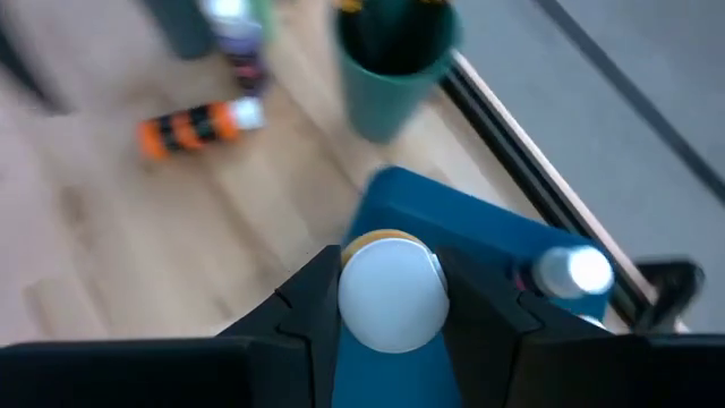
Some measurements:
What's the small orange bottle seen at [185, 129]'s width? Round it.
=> 0.03 m wide.
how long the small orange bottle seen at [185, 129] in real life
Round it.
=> Best guess, 0.10 m.
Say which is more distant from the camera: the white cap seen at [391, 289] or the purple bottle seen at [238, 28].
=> The purple bottle, it's more distant.
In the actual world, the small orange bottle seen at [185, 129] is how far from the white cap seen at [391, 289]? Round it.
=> It's about 0.28 m.
